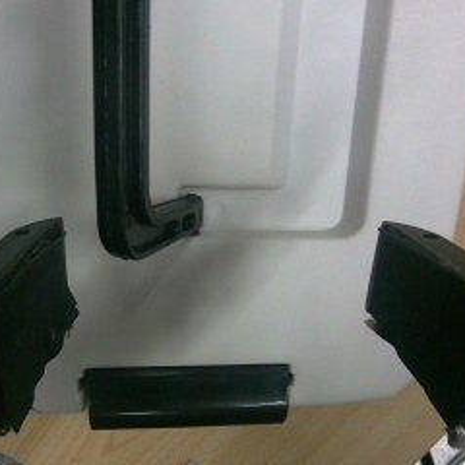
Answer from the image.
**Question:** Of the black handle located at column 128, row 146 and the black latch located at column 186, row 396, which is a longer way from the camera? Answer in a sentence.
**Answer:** Depth comparison of the black handle located at column 128, row 146 and the black latch located at column 186, row 396: the farther is the black latch.

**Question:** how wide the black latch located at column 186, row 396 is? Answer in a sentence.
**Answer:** To fit around the black latch located at column 186, row 396, the fingers should spread 1.9cm.

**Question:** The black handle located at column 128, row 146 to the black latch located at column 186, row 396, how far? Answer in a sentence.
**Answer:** The actual distance between the black handle located at column 128, row 146 and the black latch located at column 186, row 396 is close to 9.1cm.

